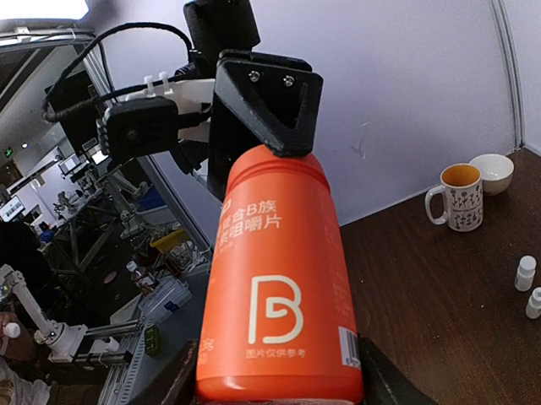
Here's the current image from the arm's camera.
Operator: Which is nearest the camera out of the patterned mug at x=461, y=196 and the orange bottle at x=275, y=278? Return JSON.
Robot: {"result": "orange bottle"}
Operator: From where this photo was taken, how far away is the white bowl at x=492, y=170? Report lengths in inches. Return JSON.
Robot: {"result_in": 21.5}
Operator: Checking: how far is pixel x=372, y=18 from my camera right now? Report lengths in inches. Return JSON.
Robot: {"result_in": 21.3}
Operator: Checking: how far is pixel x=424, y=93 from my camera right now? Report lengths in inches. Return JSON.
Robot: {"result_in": 24.3}
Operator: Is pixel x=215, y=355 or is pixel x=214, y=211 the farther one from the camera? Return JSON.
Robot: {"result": "pixel x=214, y=211"}
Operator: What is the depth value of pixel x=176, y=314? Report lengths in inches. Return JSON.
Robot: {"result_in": 27.5}
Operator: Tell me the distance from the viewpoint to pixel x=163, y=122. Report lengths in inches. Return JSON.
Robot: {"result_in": 6.7}
